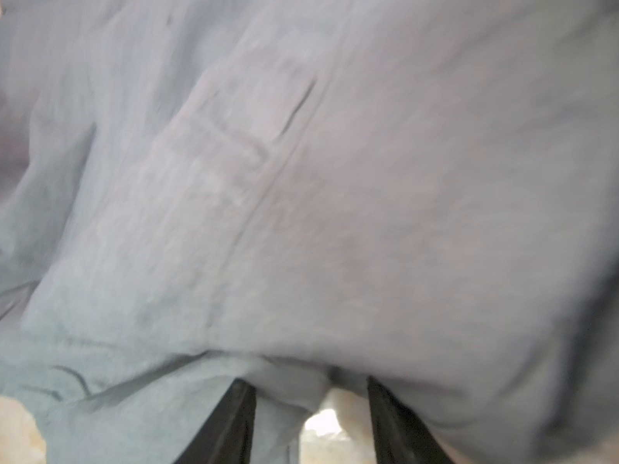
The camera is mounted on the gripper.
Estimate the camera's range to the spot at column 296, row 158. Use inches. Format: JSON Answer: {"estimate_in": 3.9}
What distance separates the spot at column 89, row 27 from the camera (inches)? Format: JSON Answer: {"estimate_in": 7.7}
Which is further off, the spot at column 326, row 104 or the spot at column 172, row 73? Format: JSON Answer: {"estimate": "spot at column 172, row 73"}
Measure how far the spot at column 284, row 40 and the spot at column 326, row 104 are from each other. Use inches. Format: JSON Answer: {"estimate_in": 1.4}
